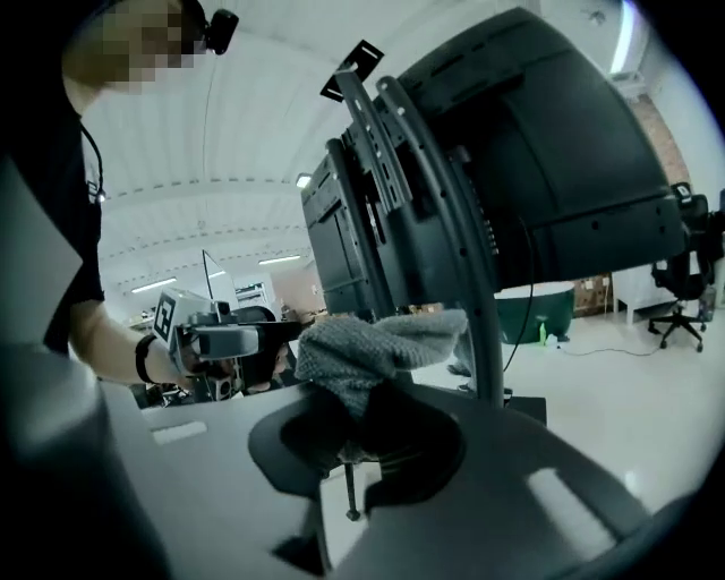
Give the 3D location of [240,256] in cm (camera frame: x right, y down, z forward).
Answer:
(-342.7, -89.3, 423.3)

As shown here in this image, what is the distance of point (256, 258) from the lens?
4526 mm

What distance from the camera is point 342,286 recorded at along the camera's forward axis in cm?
68.2

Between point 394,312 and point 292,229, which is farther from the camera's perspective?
point 292,229

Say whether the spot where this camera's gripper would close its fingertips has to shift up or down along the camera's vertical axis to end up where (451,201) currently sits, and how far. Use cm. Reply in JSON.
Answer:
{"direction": "up", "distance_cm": 18.3}

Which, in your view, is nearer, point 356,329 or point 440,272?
point 356,329

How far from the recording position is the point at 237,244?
3385 mm

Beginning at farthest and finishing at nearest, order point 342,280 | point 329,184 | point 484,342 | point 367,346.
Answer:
point 342,280, point 329,184, point 484,342, point 367,346

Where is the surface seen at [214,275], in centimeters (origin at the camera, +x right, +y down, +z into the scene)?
(-125.2, -10.3, 119.5)

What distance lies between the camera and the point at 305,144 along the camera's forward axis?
164.4 cm

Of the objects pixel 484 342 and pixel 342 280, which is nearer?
pixel 484 342

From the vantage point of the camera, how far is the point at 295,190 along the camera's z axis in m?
2.364

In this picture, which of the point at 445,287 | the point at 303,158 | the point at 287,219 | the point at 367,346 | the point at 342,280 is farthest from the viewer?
the point at 287,219

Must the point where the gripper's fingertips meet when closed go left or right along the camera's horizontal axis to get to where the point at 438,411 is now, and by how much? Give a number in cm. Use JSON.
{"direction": "right", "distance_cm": 4.1}

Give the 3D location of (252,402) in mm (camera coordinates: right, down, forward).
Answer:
(-50, 52, 61)

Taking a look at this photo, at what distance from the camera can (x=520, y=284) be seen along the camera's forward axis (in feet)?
0.853

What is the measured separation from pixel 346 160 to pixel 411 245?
0.284m

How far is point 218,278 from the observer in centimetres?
129.9

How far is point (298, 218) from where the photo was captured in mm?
3444

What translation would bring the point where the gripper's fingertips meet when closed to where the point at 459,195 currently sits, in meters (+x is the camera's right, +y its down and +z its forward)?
(0.153, -0.191, 0.108)

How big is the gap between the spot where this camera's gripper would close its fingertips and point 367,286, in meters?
0.290

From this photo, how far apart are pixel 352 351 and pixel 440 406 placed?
50 mm

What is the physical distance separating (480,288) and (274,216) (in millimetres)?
3687

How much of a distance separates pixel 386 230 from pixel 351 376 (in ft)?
1.365

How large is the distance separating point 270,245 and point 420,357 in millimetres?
4809

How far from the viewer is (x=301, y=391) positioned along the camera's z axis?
0.252ft

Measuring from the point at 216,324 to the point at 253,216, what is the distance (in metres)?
3.442
